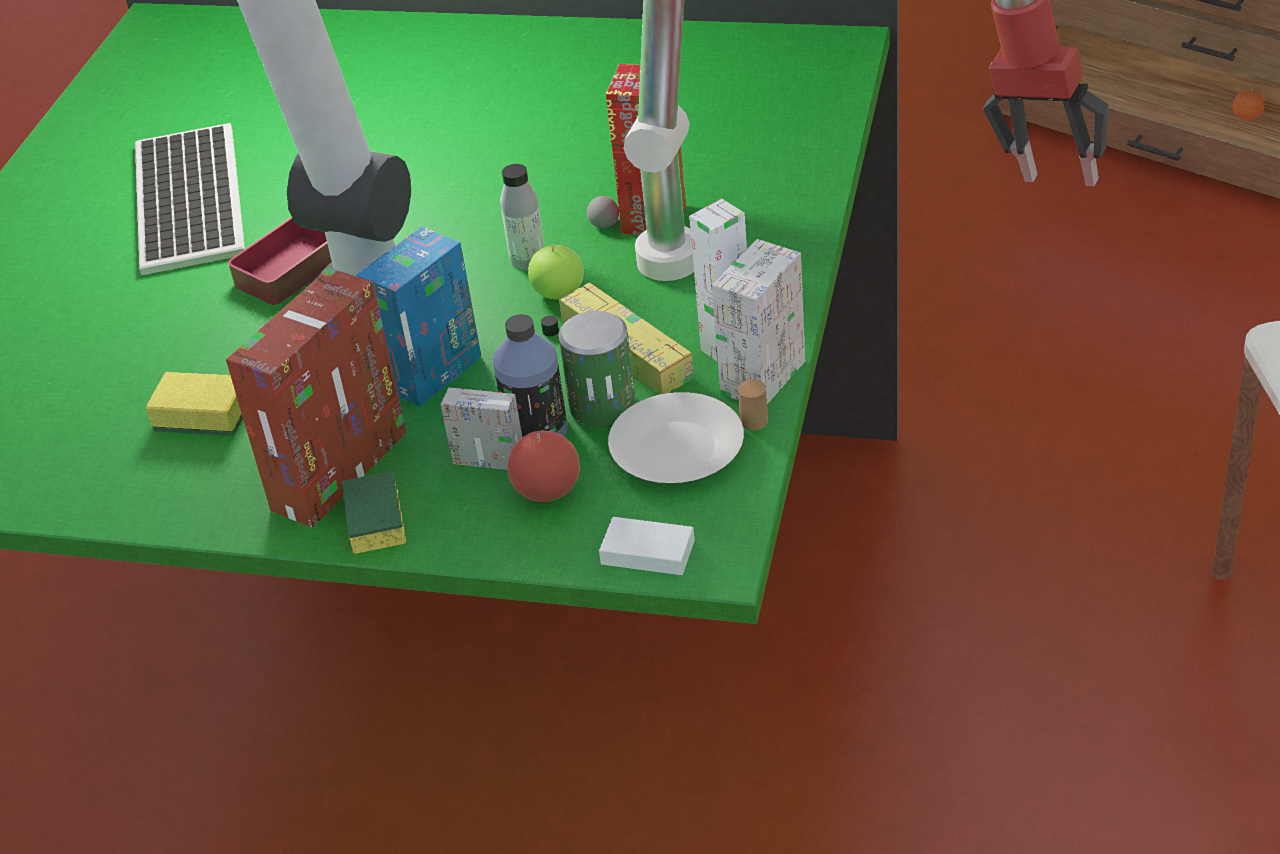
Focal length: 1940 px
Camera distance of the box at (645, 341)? Close to 2.16 m.
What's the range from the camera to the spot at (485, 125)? About 2.60 m from the camera.
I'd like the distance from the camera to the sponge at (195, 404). It's about 2.15 m away.
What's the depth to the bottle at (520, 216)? Roughly 2.30 m.
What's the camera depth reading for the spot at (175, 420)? It's roughly 2.16 m from the lens.
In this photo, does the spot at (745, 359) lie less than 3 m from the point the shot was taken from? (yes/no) yes
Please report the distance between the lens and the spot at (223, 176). About 2.53 m from the camera.
